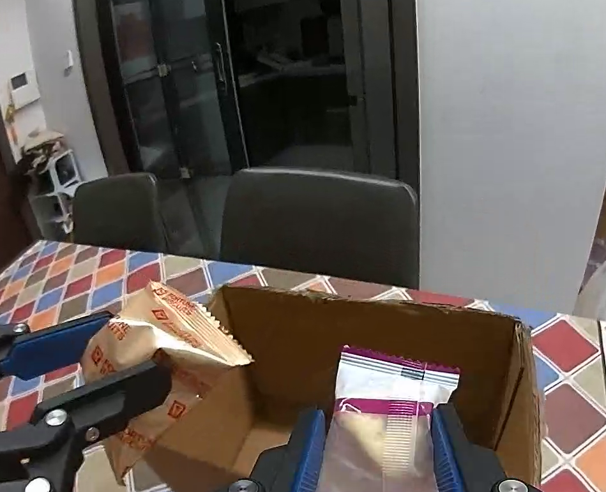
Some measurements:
Looking at this photo, would you say the point at (439, 127) is nearer to the camera than the point at (194, 150)? Answer: yes
distance from camera to the point at (320, 225)? Tell me briefly. Answer: About 62.8 cm.
How far is the point at (493, 480) located from the point at (540, 267)? Tell me briefly. Answer: Estimated: 132.9 cm.
Compute the depth of the point at (493, 480) in camera coordinates. Tell me briefly. Answer: 6.5 cm from the camera.
